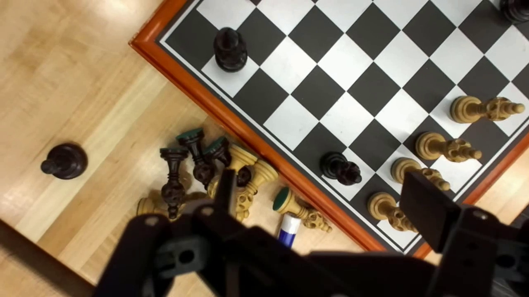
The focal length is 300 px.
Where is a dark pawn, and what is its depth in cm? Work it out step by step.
Position in the image: (68, 161)
Edge pixels: (59, 178), (72, 142)
Span in the image = √((72 − 59)² + (178 − 142)²) = 38 px
Physical span ≈ 3.7 cm
Depth = focal length × physical span / span in the image = 300 × 3.7 / 38 = 29.2 cm
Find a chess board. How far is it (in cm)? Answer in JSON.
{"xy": [344, 111], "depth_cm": 29.9}
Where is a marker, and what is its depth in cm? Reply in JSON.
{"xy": [287, 232], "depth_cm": 31.1}
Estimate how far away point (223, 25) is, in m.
0.284
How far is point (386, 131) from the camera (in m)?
0.304
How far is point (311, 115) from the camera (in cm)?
29.8
